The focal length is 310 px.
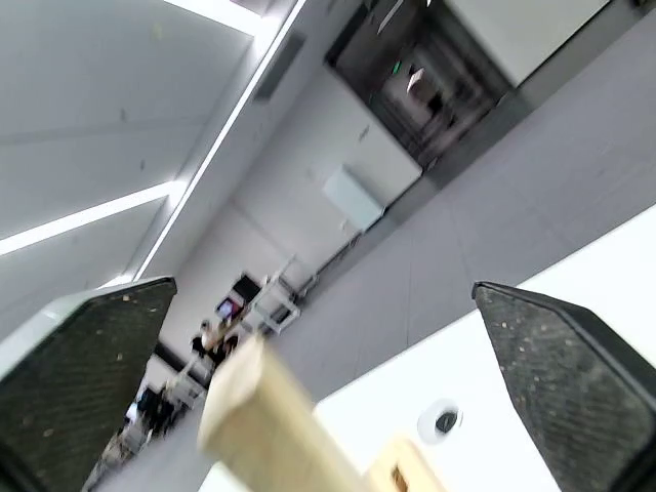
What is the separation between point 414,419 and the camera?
35.7 cm

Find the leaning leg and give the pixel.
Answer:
(256,411)

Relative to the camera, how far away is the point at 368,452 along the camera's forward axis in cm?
37.8

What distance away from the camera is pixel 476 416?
29.7 cm

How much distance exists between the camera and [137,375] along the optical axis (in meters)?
0.078

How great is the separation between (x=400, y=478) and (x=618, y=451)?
12.76 inches

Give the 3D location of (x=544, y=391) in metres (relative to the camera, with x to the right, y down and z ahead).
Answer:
(0.046, 0.027, 0.066)

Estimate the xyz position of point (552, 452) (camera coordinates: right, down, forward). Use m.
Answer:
(0.047, 0.039, 0.064)

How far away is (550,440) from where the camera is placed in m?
0.064

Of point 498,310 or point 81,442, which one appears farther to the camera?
point 498,310

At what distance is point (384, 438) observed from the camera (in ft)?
1.225

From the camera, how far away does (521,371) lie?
74mm

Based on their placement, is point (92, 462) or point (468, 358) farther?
point (468, 358)

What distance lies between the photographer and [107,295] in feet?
0.225

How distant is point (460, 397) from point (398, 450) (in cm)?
9.1

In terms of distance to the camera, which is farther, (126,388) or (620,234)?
(620,234)

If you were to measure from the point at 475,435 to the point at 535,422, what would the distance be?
26.0cm

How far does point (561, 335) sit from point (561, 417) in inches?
0.64
